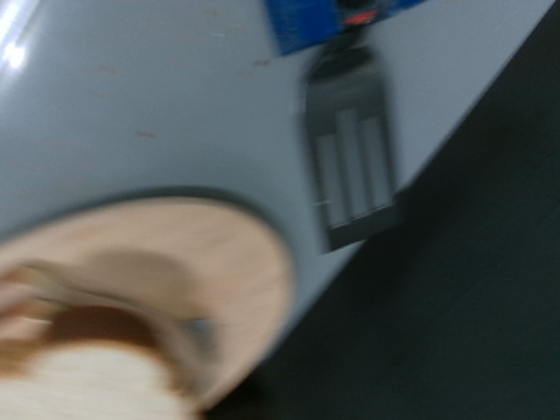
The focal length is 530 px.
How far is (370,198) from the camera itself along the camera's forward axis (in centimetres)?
25.5

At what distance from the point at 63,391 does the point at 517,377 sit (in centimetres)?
27.8

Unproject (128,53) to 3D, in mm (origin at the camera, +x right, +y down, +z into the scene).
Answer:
(-57, -56, 194)

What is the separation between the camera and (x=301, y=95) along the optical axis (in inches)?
8.60

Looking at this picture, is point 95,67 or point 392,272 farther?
point 392,272

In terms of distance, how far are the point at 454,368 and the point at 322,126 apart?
0.740 ft

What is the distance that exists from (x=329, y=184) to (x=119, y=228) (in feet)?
0.307

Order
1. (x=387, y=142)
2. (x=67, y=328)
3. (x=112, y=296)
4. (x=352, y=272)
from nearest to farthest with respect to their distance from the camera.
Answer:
(x=67, y=328), (x=112, y=296), (x=387, y=142), (x=352, y=272)

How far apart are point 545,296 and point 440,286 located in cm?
7.7

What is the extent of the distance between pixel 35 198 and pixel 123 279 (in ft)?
0.148

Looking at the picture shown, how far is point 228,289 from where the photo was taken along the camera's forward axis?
9.23 inches

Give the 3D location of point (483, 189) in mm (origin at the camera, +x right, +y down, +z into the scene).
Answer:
(152, -14, 419)

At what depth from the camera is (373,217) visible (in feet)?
0.854

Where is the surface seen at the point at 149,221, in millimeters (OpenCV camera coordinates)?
(-54, 5, 209)

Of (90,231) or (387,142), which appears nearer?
(90,231)

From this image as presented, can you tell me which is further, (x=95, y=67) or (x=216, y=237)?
(x=216, y=237)

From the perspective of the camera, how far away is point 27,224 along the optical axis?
0.209 metres

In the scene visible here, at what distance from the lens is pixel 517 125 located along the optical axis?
42.4cm

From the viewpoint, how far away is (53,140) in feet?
0.654

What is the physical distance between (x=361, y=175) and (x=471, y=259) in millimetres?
188

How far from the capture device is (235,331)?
0.246 m

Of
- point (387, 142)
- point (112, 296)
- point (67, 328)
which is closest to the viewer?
point (67, 328)

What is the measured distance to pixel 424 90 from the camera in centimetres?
24.0
